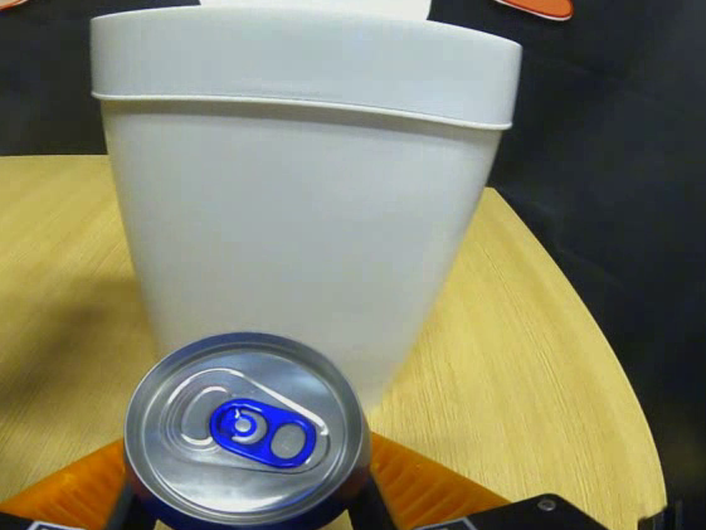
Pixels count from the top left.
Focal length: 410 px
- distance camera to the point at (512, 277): 500 mm
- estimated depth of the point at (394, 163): 166 mm
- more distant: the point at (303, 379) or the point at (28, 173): The point at (28, 173)
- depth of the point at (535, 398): 341 mm
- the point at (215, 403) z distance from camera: 92 mm
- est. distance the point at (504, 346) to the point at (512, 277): 139 mm
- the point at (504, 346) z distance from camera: 394 mm
